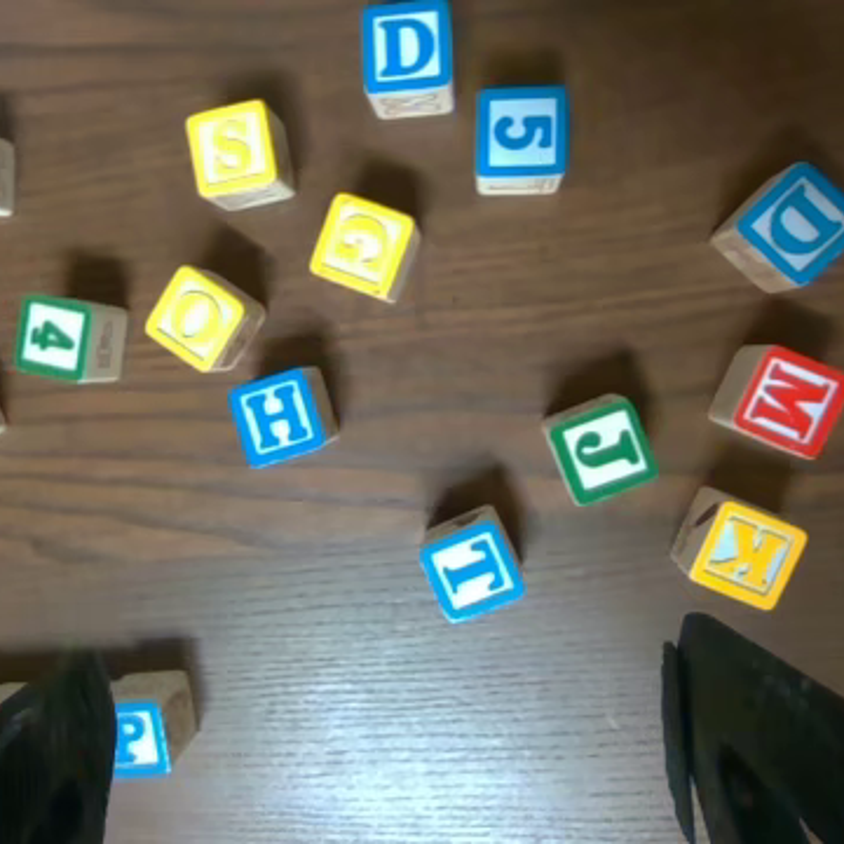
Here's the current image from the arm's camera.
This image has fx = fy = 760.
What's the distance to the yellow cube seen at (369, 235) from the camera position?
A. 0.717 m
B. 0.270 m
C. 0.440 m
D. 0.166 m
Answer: B.
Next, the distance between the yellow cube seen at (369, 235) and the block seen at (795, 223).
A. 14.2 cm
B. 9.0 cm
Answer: A.
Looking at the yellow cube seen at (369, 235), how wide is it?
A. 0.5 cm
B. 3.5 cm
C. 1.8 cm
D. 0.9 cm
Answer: B.
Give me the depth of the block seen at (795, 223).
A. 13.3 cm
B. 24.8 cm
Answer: B.
